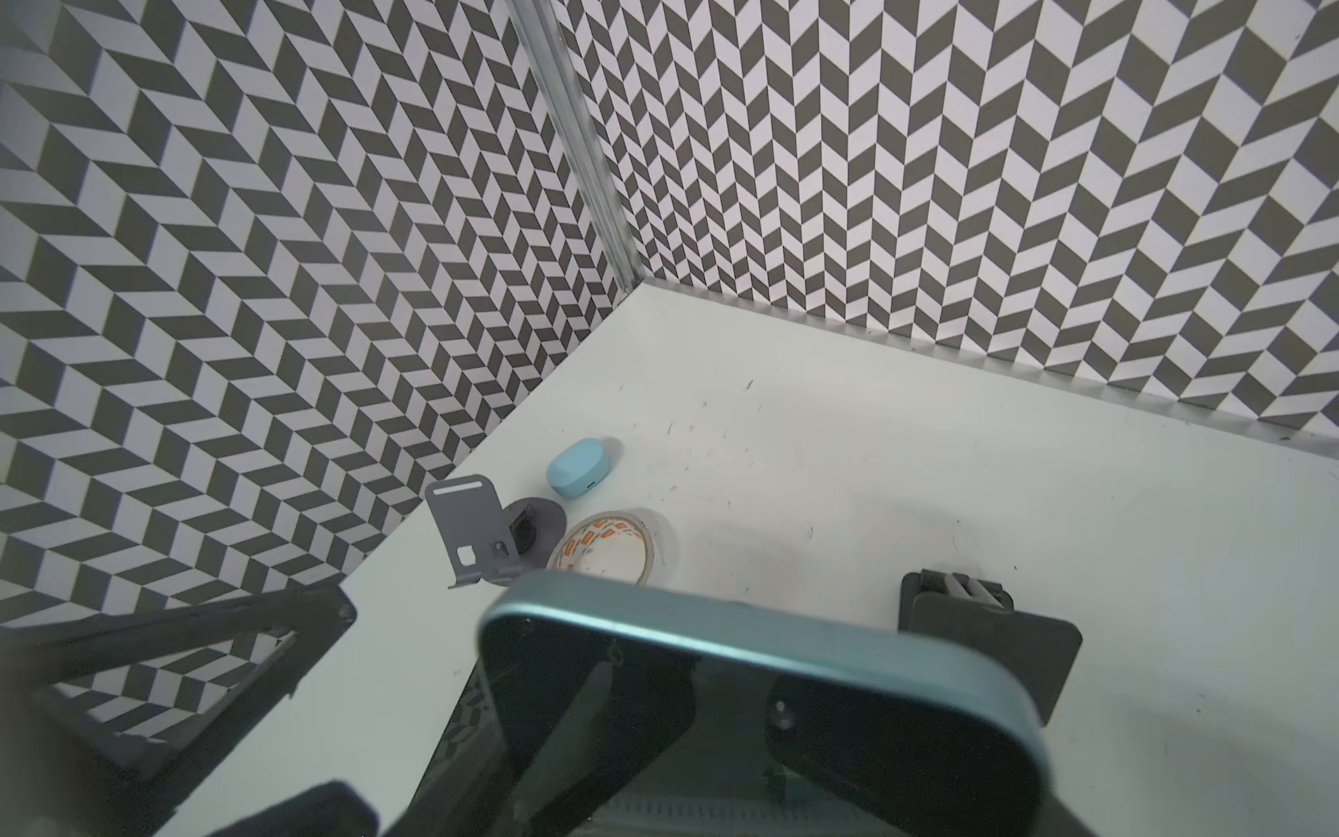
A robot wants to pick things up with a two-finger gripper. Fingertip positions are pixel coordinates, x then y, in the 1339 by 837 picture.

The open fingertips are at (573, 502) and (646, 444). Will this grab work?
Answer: No

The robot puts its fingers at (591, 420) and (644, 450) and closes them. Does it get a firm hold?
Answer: No

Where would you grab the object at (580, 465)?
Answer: [[542, 499], [614, 440]]

